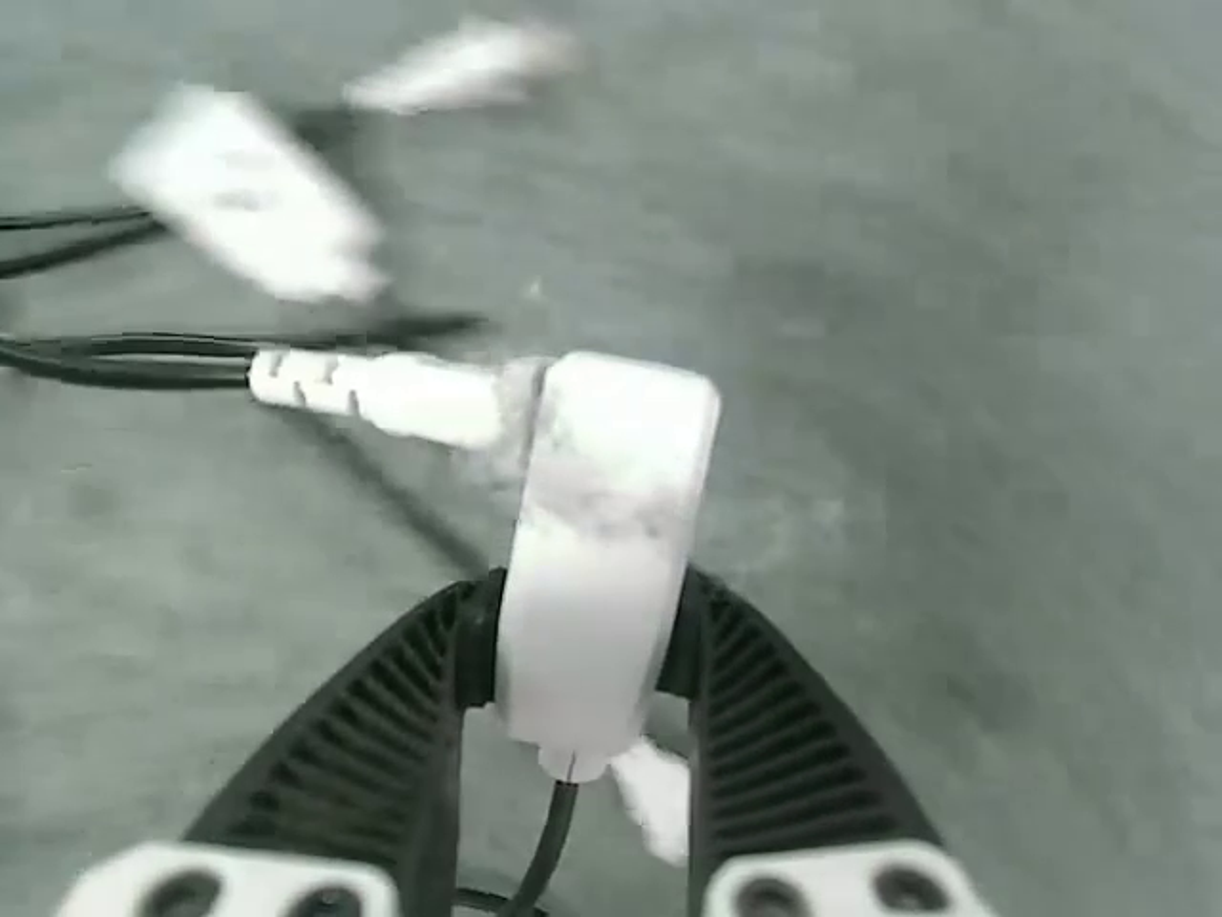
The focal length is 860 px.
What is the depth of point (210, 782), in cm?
22.0
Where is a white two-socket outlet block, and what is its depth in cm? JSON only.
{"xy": [214, 167], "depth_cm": 20.8}
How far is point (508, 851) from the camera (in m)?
0.223
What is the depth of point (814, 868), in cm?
7.6
